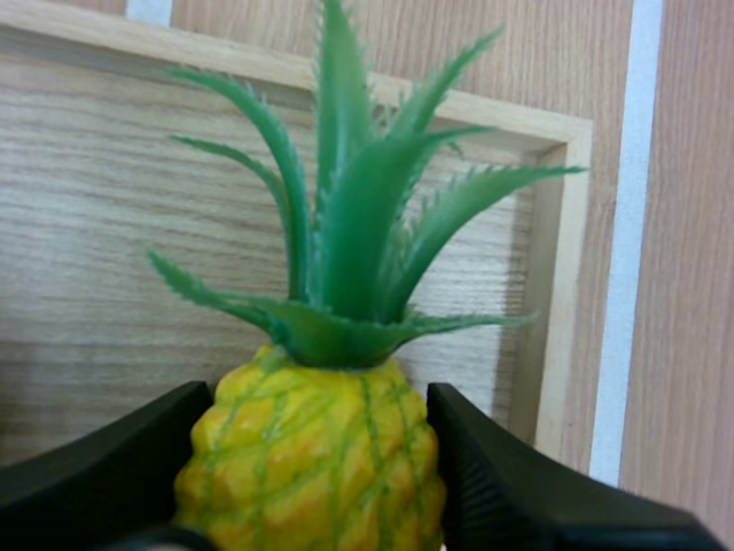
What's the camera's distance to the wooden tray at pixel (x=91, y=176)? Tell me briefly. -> I'd estimate 118 mm.
